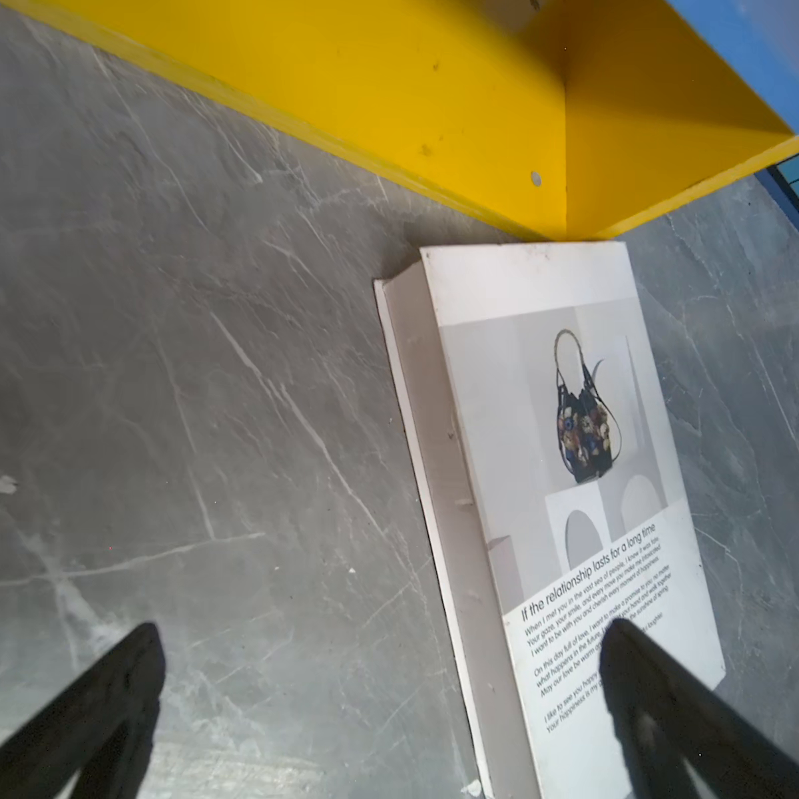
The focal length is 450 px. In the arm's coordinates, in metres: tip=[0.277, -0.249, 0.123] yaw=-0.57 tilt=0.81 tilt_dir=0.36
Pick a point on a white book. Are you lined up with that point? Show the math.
White book: at (558, 520)
Going straight down, the gripper lands at: (239, 562)
Error right in the image ≈ 0.142 m
Error up in the image ≈ 0.010 m
Image right, in the arm's axes = (cos(yaw), sin(yaw)) = (cos(-0.57), sin(-0.57)) = (0.842, -0.540)
Image up, in the arm's axes = (-sin(yaw), cos(yaw)) = (0.540, 0.842)
Move = error right * image right + error up * image up = 0.142 * (0.842, -0.540) + 0.010 * (0.540, 0.842) = (0.125, -0.068) m
Target = tip + move = (0.277, -0.249) + (0.125, -0.068) = (0.402, -0.317) m
Distance to move = sqrt(0.125^2 + (-0.068)^2) = 0.142 m
Lined up (within 0.02 m)? 0.142 >= 0.02, so no
